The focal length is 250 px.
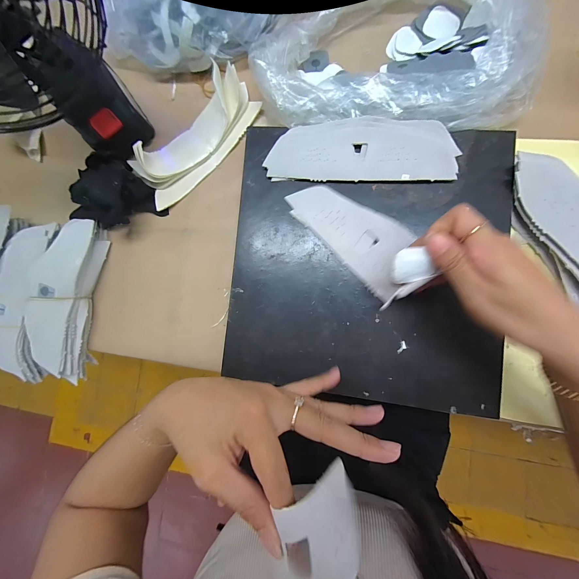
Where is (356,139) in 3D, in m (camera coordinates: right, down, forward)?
(0.076, -0.169, 0.282)

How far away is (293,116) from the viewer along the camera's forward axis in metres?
0.293

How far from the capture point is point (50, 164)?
0.388 m

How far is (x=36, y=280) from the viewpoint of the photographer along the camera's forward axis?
0.305 m

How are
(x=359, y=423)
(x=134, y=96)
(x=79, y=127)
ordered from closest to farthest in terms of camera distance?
(x=359, y=423) → (x=79, y=127) → (x=134, y=96)

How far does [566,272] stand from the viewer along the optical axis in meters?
0.257

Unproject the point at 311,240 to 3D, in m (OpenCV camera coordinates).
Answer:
(0.026, -0.057, 0.292)

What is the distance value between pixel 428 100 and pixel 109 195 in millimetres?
366

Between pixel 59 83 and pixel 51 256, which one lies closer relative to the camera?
pixel 59 83

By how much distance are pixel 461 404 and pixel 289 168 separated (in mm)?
319

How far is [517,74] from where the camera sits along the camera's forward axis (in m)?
0.250

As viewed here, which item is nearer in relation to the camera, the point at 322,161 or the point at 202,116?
the point at 322,161

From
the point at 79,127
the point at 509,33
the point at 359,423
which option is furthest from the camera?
the point at 79,127

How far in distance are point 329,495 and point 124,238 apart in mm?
376

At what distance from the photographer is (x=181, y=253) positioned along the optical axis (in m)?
0.334

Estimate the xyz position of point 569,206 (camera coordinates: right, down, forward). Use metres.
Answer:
(0.283, -0.084, 0.254)

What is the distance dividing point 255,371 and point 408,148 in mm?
300

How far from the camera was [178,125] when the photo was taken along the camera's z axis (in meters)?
0.357

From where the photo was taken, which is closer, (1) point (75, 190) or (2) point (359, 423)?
(2) point (359, 423)

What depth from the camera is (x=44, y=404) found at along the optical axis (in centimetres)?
121.3

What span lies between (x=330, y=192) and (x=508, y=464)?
1267 mm

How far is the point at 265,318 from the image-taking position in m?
0.294

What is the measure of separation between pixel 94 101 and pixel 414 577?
0.537 m
